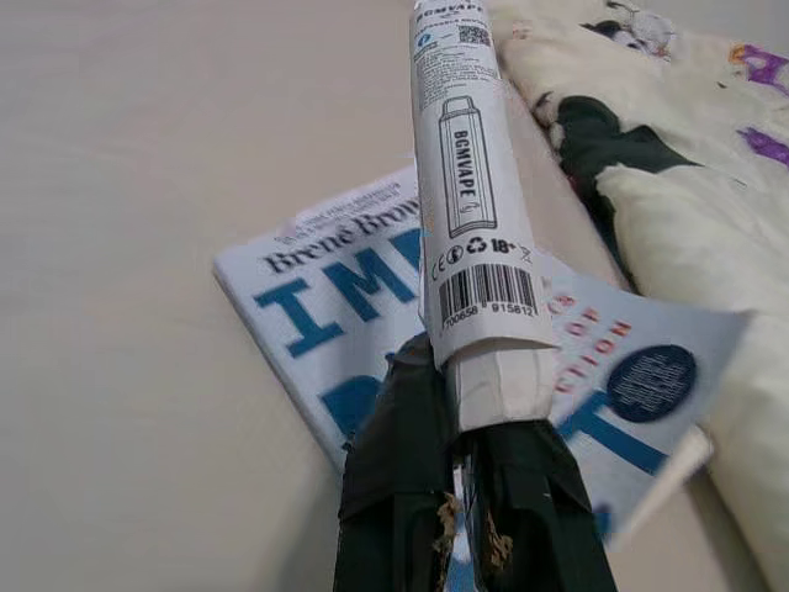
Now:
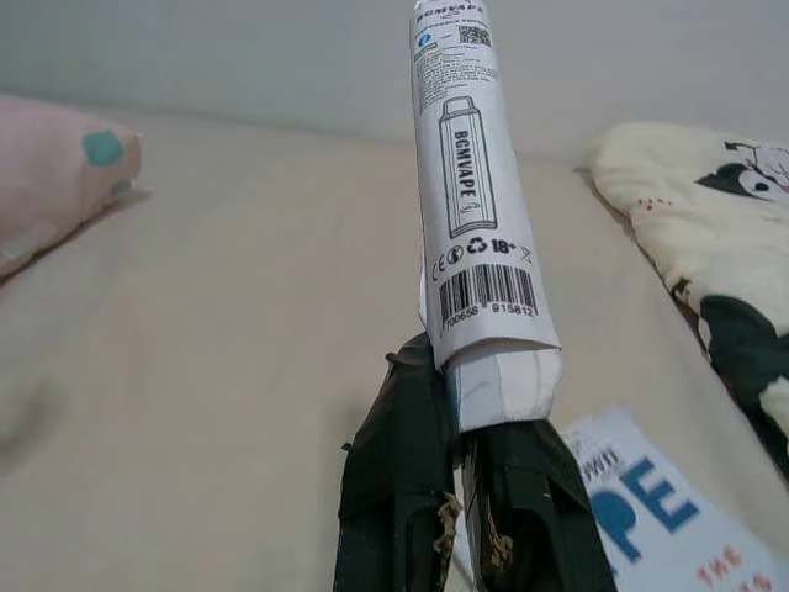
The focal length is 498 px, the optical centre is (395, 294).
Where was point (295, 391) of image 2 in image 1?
[41, 116]
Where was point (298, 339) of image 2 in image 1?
[65, 73]
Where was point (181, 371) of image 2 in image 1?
out of view
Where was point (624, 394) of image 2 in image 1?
hidden
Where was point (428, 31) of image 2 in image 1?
moved
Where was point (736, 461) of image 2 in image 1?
[564, 231]
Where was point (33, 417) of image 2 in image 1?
out of view
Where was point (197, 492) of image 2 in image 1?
out of view
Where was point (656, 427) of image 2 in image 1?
hidden
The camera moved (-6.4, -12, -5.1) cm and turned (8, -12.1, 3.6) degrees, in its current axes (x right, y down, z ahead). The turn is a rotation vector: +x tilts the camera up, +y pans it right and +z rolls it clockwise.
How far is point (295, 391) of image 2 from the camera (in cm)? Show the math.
Same point in image 1: (41, 116)
Lens distortion: small
With the camera's turn undone = (41, 116) rotated by (-8, 12.1, -3.6) degrees = (182, 223)
Shift in y = 223 − 391 = -168 px
Pixels from centre = 223 − 294 = -71 px
Depth = (focal length × move down − pixels from centre × move ahead) / shift = (498 × (-12) − (-71) × (-5.1)) / (-168) = (-5976 − 362.1) / (-168) = -6338.1 / (-168) = 37.7 cm
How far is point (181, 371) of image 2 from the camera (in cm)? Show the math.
Same point in image 1: out of view, so can't triangulate
Depth ≈ 37.7 cm
